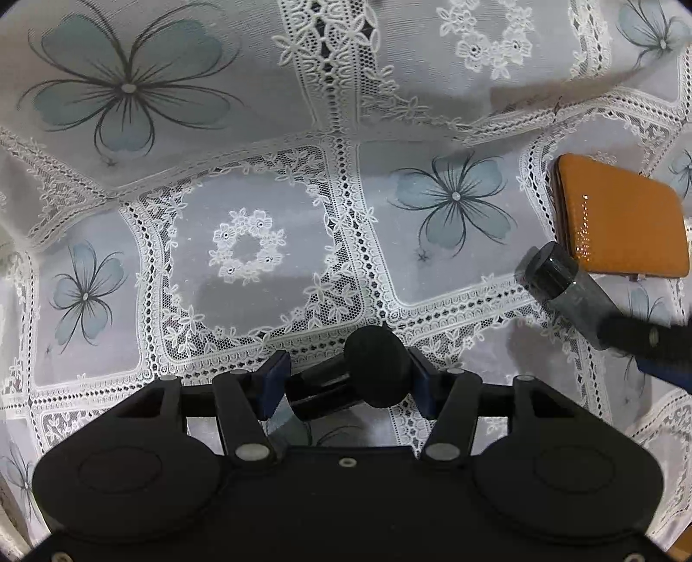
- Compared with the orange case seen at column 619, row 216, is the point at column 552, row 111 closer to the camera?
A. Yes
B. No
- A. Yes
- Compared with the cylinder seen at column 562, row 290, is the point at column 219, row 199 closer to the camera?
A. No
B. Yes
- A. No
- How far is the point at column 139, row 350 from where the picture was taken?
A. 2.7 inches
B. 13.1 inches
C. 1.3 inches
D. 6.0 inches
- D. 6.0 inches
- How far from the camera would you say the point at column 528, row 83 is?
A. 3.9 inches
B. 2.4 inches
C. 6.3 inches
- A. 3.9 inches
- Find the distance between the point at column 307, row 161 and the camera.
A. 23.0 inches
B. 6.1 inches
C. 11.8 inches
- B. 6.1 inches
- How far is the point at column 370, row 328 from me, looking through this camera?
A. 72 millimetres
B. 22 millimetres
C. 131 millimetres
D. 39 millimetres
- C. 131 millimetres
